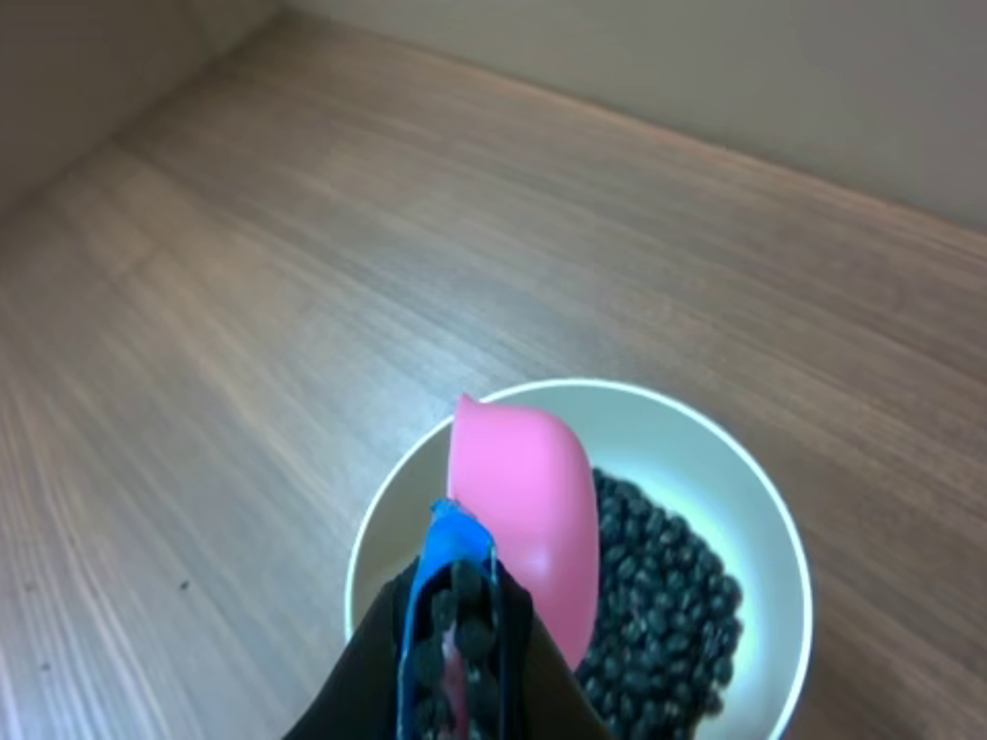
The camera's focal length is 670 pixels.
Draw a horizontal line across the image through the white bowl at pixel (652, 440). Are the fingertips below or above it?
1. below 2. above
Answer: 1. below
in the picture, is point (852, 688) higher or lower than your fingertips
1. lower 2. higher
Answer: 1. lower
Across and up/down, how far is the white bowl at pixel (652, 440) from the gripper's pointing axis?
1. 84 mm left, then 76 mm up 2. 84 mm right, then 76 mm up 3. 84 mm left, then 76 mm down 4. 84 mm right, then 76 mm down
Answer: 4. 84 mm right, then 76 mm down
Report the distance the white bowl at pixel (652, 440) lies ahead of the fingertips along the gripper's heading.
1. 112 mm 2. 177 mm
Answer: 2. 177 mm
